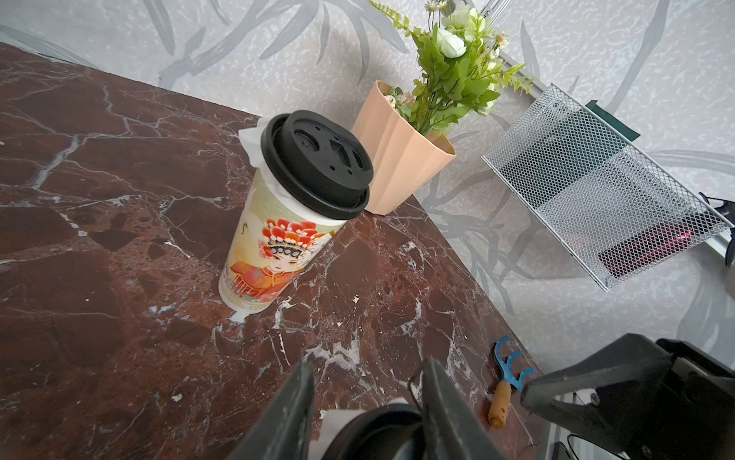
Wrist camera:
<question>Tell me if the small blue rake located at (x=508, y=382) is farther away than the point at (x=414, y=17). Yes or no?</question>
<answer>No</answer>
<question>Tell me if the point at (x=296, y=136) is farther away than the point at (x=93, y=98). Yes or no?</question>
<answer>No</answer>
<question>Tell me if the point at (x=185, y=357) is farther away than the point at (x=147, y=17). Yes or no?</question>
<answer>No</answer>
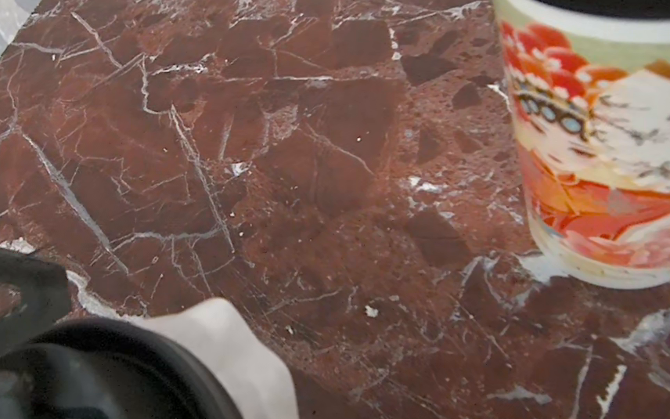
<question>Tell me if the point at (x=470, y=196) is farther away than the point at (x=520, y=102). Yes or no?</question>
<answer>Yes</answer>
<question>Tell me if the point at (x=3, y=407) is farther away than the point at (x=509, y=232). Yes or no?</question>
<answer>No</answer>
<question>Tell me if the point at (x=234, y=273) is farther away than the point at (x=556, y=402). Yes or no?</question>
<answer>Yes</answer>
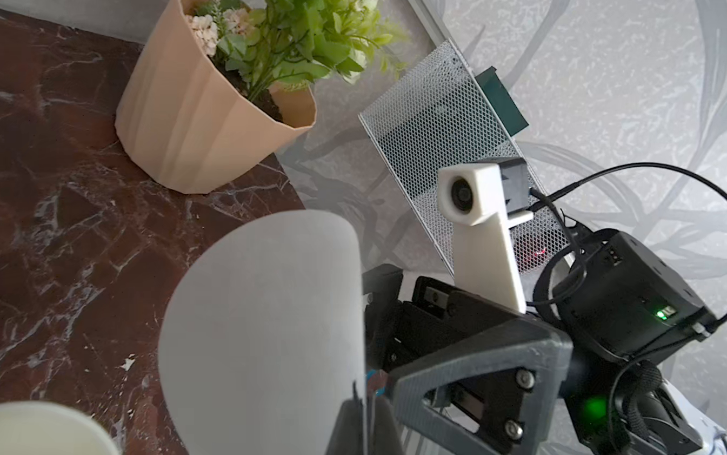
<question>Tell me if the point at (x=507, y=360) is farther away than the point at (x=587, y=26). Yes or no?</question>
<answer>No</answer>
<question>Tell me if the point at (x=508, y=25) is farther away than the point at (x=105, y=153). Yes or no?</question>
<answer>Yes</answer>
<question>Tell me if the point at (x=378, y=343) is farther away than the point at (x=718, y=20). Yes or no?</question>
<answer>No</answer>
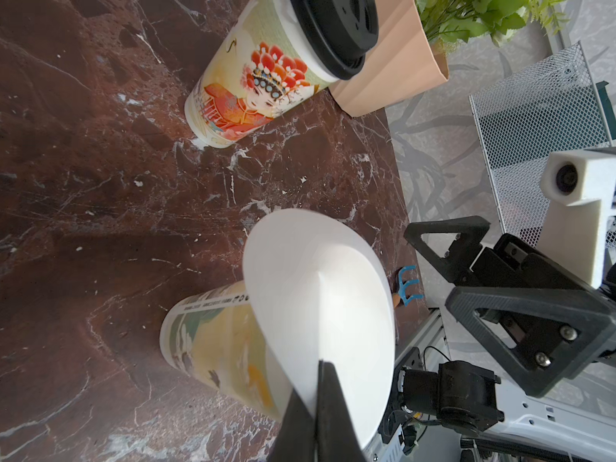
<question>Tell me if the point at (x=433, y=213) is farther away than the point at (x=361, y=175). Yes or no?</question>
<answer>Yes</answer>
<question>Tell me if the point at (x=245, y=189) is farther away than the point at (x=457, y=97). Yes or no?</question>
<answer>No</answer>
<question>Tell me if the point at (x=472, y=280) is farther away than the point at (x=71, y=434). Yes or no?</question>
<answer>Yes</answer>
